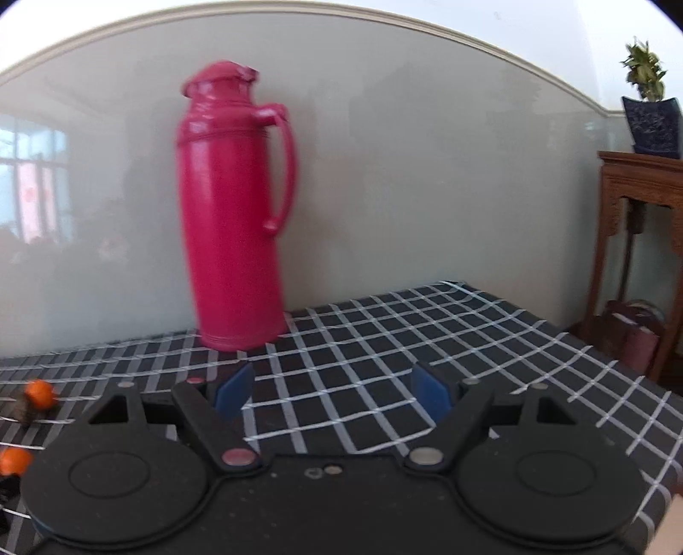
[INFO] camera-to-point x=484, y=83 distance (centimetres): 53.2
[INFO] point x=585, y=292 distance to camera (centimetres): 85.2
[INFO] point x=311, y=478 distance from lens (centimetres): 5.1
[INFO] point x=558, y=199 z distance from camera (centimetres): 69.1
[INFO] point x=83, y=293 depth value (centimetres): 40.6
